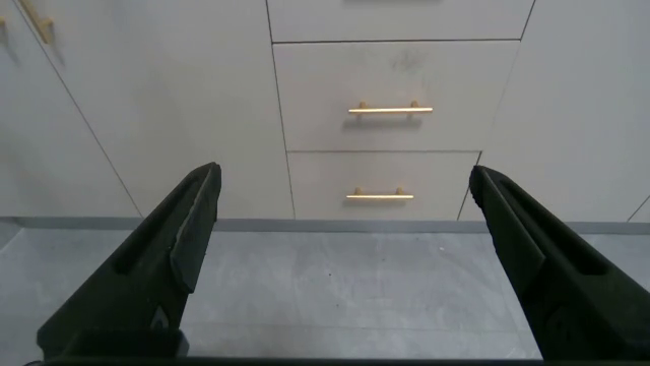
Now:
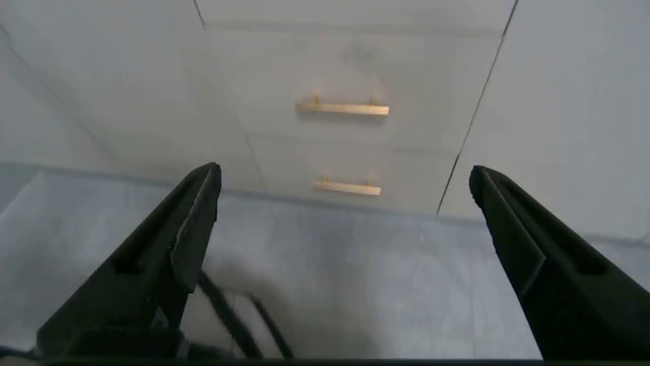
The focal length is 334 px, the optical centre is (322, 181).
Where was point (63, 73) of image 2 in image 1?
[116, 101]
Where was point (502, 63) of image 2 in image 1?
[516, 63]
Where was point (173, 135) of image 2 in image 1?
[212, 161]
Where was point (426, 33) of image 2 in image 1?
[461, 41]
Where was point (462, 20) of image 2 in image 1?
[489, 30]
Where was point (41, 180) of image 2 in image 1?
[32, 237]
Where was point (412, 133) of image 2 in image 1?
[442, 134]
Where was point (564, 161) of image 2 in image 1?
[561, 148]
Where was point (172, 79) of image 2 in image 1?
[231, 98]
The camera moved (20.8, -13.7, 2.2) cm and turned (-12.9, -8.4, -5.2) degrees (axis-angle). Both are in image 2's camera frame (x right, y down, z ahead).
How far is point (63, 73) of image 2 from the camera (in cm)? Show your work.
In image 1: (116, 101)
Lens distortion: small
Without the rotation = (116, 101) rotated by (12.9, 8.4, 5.2) degrees = (175, 8)
Parallax in x = 175 - 63 = 112 px
Pixels from centre = 175 - 322 = -147 px
Depth = (focal length × move right - pixels from centre × move ahead) / parallax = (334 × 20.8 - (-147) × 2.2) / 112 = (6947.2 - (-323.4)) / 112 = 7270.6 / 112 = 64.9 cm
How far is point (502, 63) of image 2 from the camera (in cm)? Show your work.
In image 1: (516, 63)
Lens distortion: small
Without the rotation = (516, 63) rotated by (12.9, 8.4, 5.2) degrees = (634, -25)
Parallax in x = 634 - 502 = 132 px
Pixels from centre = 634 - 322 = 312 px
Depth = (focal length × move right - pixels from centre × move ahead) / parallax = (334 × 20.8 - 312 × 2.2) / 132 = (6947.2 - 686.4) / 132 = 6260.8 / 132 = 47.4 cm
